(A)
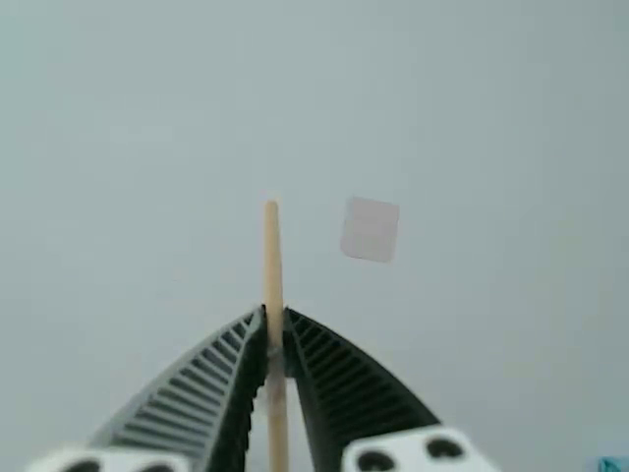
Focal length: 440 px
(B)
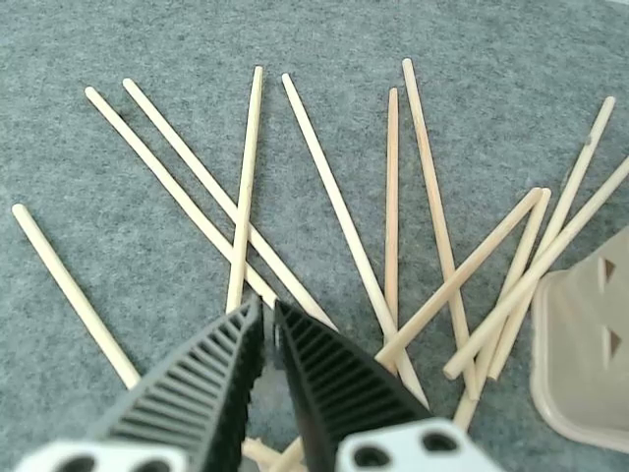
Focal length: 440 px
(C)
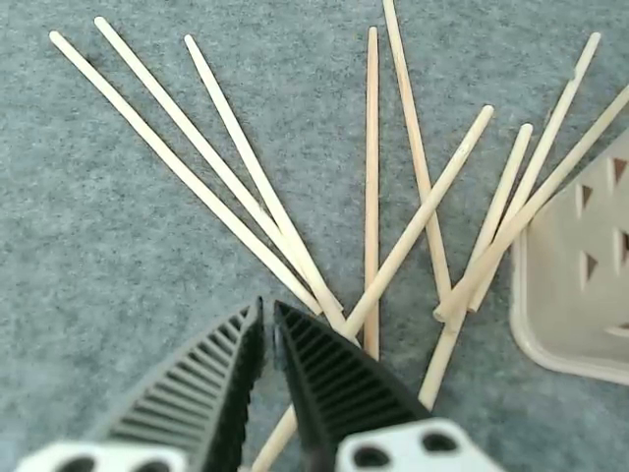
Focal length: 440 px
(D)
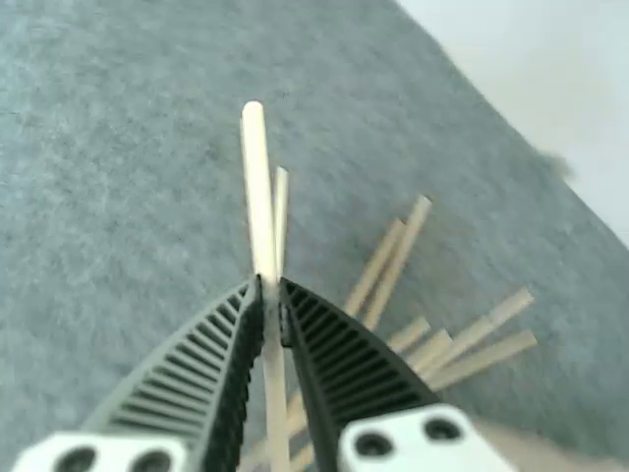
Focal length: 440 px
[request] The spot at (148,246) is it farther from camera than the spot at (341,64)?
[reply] no
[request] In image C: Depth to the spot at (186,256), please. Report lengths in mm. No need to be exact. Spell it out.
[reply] one hundred eighty-five millimetres
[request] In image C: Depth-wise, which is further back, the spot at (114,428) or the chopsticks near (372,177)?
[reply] the chopsticks near (372,177)
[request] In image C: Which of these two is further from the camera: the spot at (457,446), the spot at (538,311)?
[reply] the spot at (538,311)
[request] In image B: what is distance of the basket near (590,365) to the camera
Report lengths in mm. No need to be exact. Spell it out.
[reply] one hundred fifty-six millimetres
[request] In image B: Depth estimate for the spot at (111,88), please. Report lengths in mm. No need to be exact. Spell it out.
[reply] two hundred forty-two millimetres
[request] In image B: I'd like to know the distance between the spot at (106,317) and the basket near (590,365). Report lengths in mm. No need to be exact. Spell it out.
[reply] one hundred eighty-six millimetres
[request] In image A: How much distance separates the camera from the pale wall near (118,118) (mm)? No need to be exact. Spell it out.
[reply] four hundred ten millimetres
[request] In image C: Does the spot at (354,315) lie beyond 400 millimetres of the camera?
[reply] no
